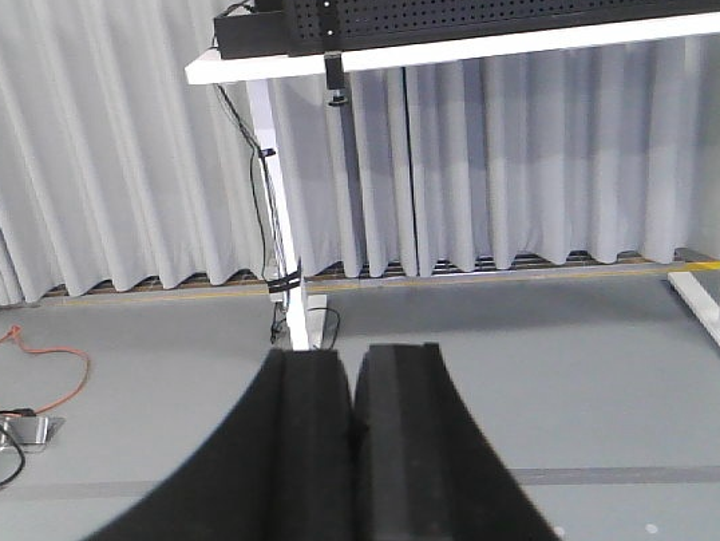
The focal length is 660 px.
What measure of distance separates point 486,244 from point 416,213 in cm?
26.1

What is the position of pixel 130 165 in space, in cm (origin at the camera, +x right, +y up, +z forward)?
(-68.5, 31.4, 196.0)

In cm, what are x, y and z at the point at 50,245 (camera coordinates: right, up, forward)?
(-99.8, 8.1, 213.6)

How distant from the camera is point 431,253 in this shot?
6.691ft

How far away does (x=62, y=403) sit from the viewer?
66.87 inches

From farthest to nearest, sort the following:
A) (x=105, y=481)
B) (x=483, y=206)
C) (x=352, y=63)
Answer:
(x=483, y=206), (x=105, y=481), (x=352, y=63)

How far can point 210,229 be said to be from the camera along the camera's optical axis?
2041mm

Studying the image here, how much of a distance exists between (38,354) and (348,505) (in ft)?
6.75

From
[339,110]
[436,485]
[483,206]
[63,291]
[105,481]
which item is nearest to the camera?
[436,485]

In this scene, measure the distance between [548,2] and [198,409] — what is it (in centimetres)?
117.6

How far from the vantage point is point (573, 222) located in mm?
2033

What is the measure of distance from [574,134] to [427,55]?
0.96 m

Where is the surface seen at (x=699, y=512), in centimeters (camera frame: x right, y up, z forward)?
(60.0, -42.6, 122.5)

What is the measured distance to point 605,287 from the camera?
1.93 m

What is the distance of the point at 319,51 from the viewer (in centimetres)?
110.0

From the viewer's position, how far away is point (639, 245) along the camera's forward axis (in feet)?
6.73

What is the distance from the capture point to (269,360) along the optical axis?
0.375 feet

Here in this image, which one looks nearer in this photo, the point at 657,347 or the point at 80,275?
the point at 657,347

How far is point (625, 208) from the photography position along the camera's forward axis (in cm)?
199.2

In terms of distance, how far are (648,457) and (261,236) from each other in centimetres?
123.3

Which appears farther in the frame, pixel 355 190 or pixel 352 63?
pixel 355 190

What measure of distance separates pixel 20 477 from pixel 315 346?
72.2cm

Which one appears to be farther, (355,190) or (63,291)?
(63,291)
